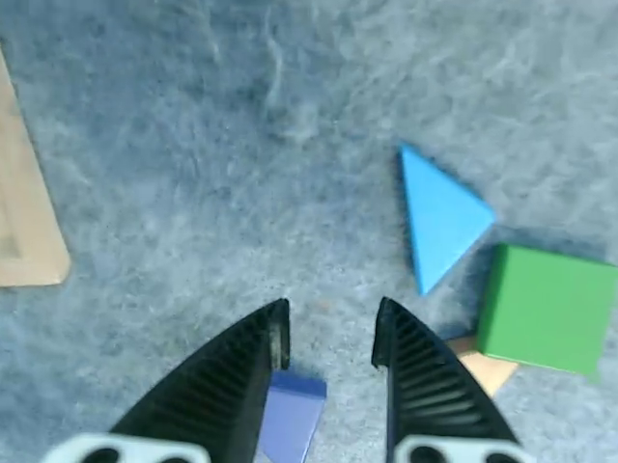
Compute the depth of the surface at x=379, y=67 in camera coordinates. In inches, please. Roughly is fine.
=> Around 5 in.
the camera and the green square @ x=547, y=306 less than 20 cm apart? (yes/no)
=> yes
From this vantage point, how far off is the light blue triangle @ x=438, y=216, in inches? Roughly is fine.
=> Maybe 5 in.
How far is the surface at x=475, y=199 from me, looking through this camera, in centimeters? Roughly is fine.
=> About 12 cm from the camera.
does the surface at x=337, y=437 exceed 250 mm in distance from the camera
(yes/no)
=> no
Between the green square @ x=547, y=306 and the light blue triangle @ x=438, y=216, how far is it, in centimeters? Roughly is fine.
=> About 4 cm, straight-line.
